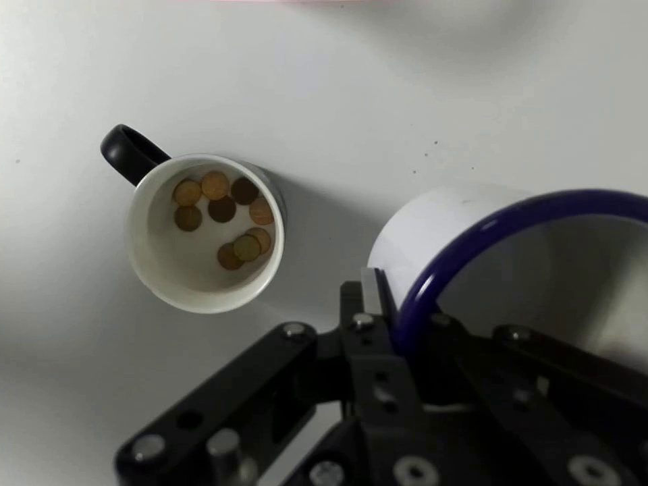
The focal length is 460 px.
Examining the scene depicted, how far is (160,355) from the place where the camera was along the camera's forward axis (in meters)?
0.352

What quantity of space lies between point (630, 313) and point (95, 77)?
339mm

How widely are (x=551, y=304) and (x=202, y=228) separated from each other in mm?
227

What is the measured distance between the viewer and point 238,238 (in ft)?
1.085

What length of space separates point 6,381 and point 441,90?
400 mm

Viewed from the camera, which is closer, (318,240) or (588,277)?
(588,277)

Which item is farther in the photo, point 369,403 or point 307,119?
point 307,119

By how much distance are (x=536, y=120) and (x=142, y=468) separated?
0.341 metres

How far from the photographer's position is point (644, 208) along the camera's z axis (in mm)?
125

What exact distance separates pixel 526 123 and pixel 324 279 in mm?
182

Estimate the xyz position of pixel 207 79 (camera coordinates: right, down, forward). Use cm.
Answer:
(-8.3, -11.6, 32.2)

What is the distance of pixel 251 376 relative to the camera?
0.103m

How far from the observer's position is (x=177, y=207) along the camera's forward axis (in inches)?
12.84

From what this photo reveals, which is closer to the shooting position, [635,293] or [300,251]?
[635,293]

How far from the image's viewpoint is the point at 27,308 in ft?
1.120

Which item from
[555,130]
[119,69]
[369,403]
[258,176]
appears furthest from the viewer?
[555,130]

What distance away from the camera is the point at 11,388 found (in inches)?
13.81

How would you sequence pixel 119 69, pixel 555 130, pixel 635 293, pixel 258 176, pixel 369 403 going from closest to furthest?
pixel 369 403
pixel 635 293
pixel 258 176
pixel 119 69
pixel 555 130

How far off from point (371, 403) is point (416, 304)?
4.3 cm

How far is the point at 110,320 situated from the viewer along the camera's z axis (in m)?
0.346

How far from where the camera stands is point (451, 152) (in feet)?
1.114

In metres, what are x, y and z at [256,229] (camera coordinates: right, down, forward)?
(-0.049, -0.010, 0.333)

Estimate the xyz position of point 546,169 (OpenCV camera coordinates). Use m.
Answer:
(0.159, -0.053, 0.345)
